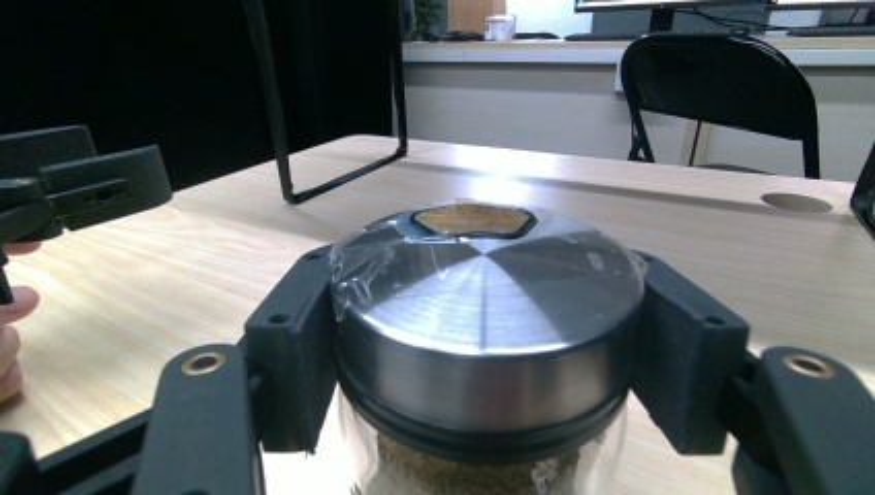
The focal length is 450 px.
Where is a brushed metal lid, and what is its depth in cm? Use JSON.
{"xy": [488, 293], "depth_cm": 7.8}
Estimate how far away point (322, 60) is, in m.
1.53
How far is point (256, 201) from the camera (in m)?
0.53
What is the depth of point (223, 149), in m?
1.44
